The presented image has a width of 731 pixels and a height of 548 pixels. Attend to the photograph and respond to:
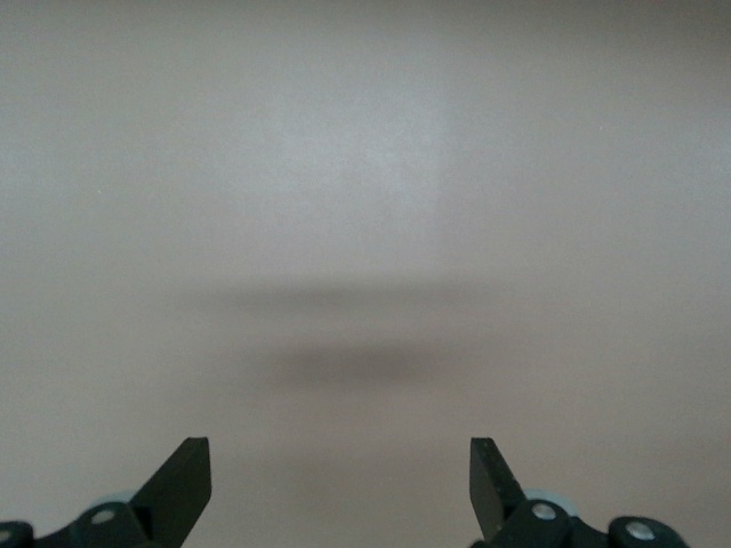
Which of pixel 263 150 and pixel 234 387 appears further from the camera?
pixel 234 387

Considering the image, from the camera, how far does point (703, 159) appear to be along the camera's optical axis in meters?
0.506

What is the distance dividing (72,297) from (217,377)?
19.0cm

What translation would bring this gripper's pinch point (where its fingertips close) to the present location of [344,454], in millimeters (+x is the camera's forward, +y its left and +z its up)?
(381, 20, -155)

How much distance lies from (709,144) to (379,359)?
17.89 inches

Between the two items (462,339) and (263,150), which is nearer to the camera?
(263,150)

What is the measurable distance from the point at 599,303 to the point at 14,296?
2.250 feet

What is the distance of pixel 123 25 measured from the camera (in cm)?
46.8

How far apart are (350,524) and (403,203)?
407mm

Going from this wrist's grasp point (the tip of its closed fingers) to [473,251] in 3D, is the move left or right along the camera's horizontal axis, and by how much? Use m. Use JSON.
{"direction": "right", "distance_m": 0.131}

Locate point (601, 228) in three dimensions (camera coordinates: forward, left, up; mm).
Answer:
(515, -272, 59)

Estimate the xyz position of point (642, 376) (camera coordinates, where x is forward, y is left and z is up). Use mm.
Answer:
(542, -337, -120)

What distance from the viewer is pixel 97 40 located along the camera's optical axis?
470 millimetres

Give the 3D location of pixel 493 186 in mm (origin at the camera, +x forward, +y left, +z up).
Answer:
(505, -143, 105)

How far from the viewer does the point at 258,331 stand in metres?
0.520

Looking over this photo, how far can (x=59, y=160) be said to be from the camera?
0.487 m

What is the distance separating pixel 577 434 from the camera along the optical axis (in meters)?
0.550

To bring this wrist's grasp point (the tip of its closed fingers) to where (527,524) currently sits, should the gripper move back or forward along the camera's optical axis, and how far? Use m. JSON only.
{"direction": "back", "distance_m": 0.065}

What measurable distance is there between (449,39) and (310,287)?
0.315 m

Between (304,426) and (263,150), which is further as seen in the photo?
(304,426)

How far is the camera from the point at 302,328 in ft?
1.710

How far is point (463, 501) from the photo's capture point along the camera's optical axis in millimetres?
559

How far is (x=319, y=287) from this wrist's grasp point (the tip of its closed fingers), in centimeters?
35.8

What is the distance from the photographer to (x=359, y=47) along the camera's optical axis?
47.9 cm

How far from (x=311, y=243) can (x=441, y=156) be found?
0.177 m
